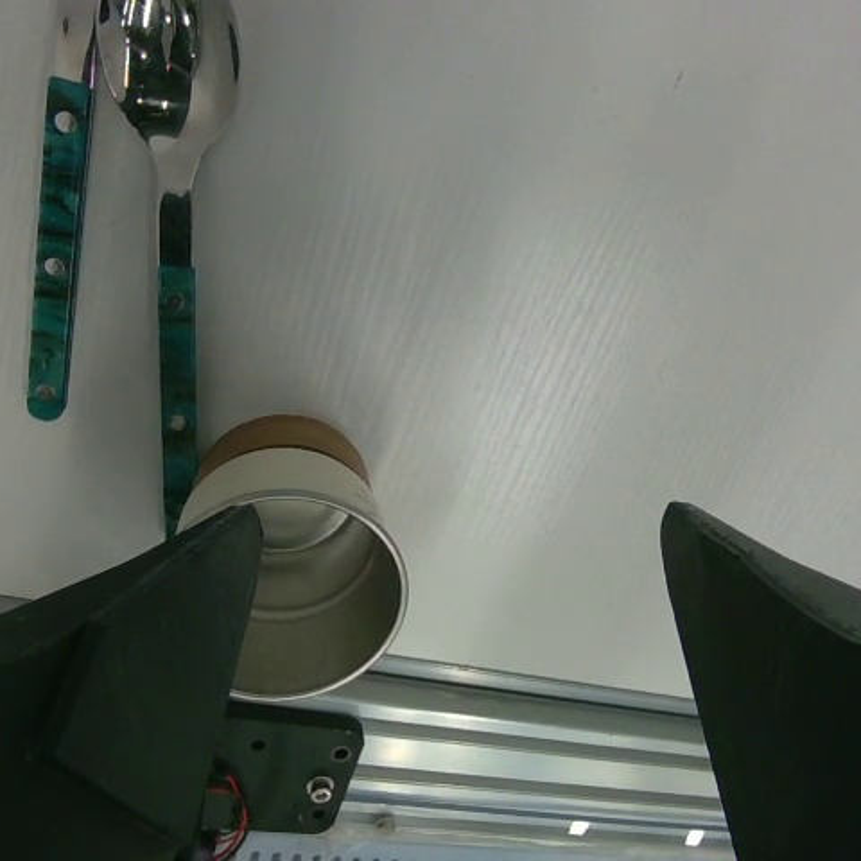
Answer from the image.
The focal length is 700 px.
Which way should I jog the tool to line it up with the spoon, left or right? Left
how far do the fingers have to go forward to get to the spoon
I need it in meters. Around 0.133m
